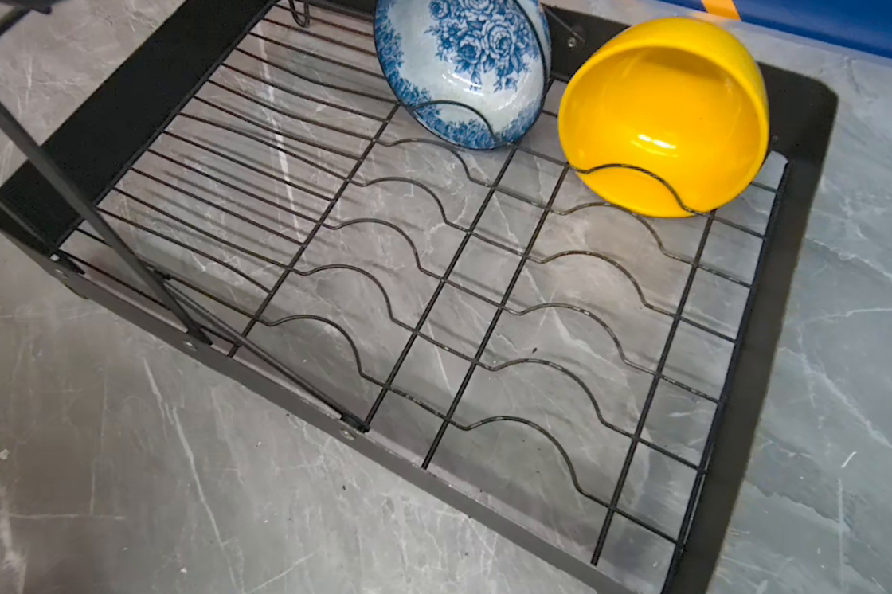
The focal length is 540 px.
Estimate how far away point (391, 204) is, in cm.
36.9
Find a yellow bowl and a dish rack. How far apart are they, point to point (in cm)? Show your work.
Yellow bowl: pixel (665, 103), depth ~ 32.0 cm
Dish rack: pixel (526, 341), depth ~ 31.9 cm
Difference across the image ~ 15.8 cm
Depth difference = 32.0 - 31.9 = 0.1 cm
Total distance = sqrt(difference across the image**2 + depth difference**2) = sqrt(15.8**2 + 0.1**2) = 15.8 cm
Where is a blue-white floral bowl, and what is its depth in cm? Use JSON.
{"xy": [463, 33], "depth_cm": 36.5}
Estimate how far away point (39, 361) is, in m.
0.342
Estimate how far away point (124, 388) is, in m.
0.330
